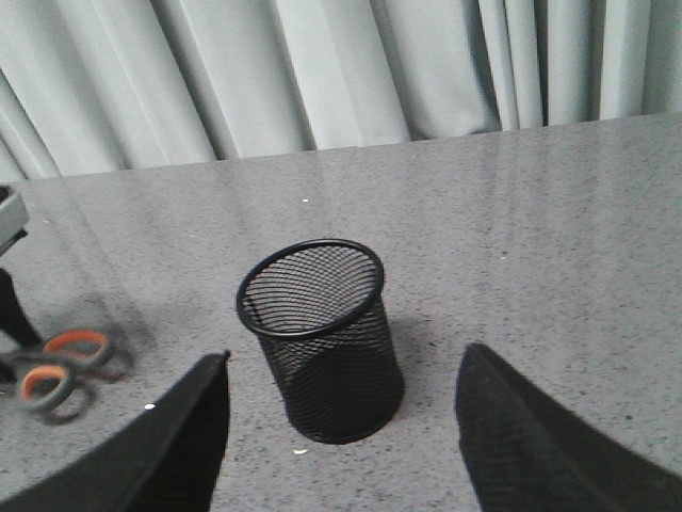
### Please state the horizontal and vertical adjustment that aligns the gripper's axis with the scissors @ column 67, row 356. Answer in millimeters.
left: 219, down: 161

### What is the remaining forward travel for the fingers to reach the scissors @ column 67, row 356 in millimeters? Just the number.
268

